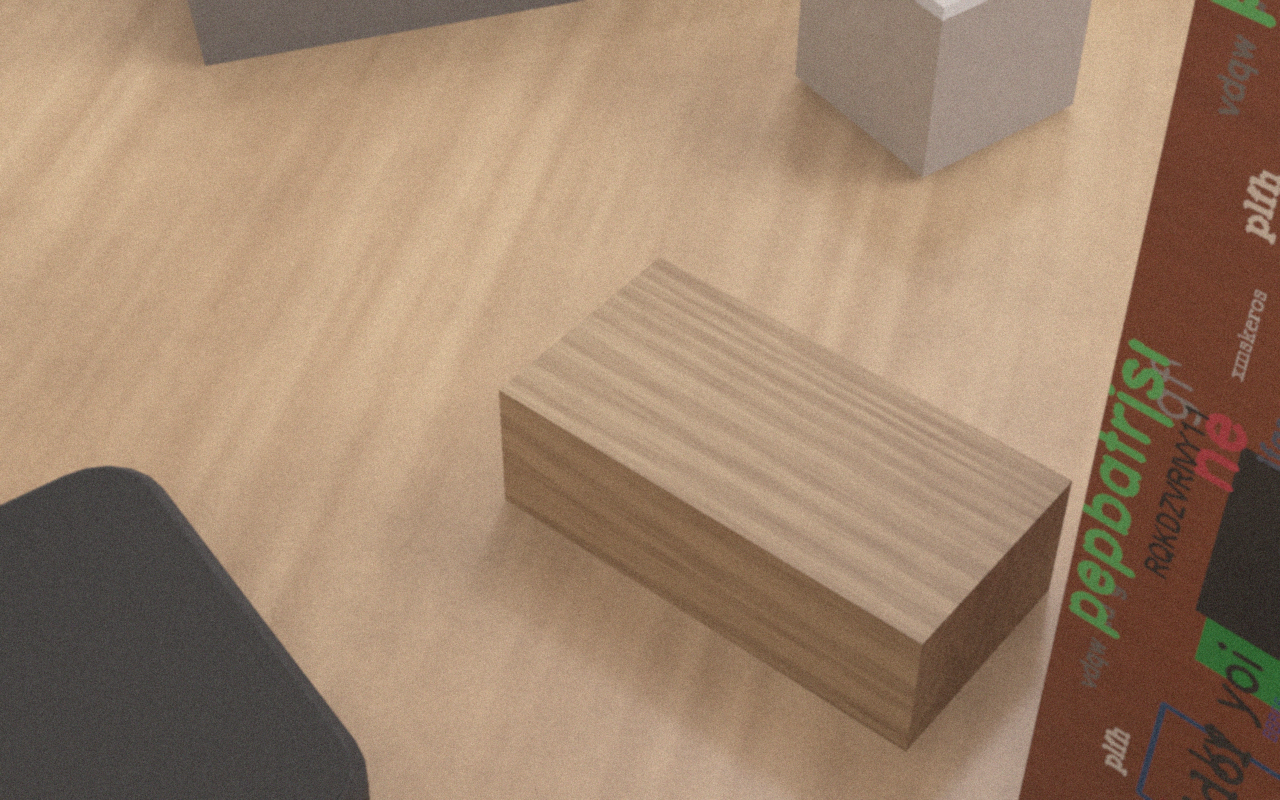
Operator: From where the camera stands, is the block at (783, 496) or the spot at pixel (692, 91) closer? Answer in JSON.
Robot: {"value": "block at (783, 496)"}
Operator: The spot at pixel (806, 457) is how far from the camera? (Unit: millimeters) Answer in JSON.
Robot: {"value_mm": 283}
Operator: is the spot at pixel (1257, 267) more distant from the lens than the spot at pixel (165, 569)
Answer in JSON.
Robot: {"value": false}
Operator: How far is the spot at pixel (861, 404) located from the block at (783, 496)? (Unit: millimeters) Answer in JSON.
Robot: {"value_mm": 20}
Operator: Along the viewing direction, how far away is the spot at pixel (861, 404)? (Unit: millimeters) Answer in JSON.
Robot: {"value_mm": 290}
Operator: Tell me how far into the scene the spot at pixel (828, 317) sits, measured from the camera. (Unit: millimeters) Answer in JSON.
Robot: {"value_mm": 333}
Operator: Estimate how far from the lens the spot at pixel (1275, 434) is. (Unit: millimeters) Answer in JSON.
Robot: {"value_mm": 205}
